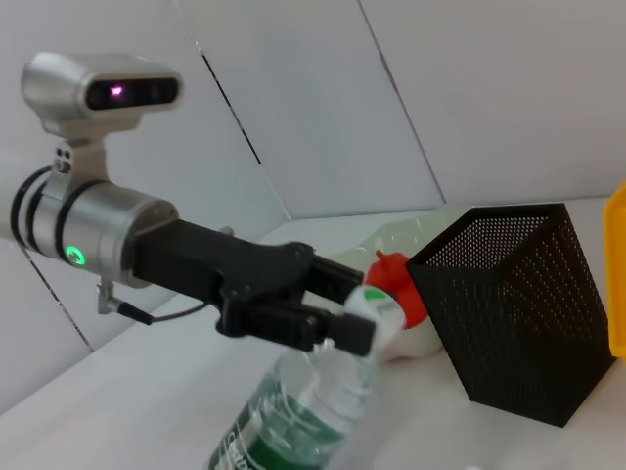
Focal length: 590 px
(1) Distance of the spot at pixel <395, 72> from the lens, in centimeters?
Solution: 70.4 centimeters or so.
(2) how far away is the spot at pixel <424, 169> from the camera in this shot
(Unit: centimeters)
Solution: Estimated at 75.7 centimeters.
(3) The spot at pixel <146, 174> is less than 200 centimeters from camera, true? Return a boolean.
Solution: true
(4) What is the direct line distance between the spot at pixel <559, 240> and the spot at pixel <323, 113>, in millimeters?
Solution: Approximately 558 millimeters.
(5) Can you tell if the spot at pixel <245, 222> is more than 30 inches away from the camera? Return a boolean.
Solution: true
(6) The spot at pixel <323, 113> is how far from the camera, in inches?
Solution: 33.6 inches from the camera.
